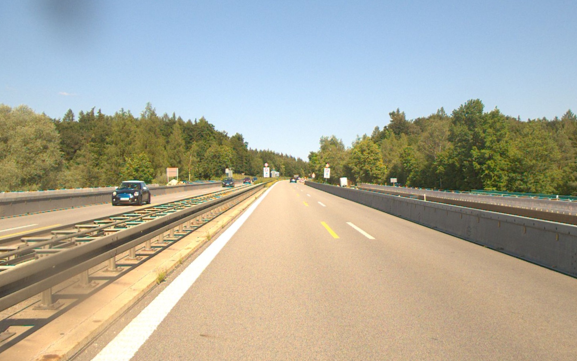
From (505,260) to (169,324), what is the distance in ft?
24.2

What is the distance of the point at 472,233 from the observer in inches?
638

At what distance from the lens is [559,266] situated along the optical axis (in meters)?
10.8

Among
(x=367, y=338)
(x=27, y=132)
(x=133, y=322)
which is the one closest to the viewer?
(x=367, y=338)

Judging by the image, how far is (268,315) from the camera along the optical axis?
22.8 feet

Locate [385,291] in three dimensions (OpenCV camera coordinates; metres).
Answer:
(1.30, 1.41, 8.56)

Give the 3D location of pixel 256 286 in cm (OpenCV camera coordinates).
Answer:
(-43, 137, 869)

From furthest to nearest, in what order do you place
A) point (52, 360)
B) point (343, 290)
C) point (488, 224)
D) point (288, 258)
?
1. point (488, 224)
2. point (288, 258)
3. point (343, 290)
4. point (52, 360)

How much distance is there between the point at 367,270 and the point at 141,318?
475 cm

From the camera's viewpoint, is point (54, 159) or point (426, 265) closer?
point (426, 265)

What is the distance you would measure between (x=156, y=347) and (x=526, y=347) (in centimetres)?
333

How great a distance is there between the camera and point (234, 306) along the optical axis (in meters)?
7.46

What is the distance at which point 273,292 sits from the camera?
8.31 m

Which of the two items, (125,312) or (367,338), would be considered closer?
(367,338)

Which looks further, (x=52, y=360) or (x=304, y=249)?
(x=304, y=249)

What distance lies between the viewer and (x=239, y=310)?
23.5 ft

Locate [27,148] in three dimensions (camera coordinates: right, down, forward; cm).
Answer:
(-2407, -282, 5916)

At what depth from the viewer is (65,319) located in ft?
20.6

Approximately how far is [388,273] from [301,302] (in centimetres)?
272

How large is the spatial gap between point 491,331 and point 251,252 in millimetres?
6782

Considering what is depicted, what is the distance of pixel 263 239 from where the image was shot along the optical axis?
15171mm

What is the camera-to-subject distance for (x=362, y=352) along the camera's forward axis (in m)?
5.53

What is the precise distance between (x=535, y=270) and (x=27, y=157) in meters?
59.7
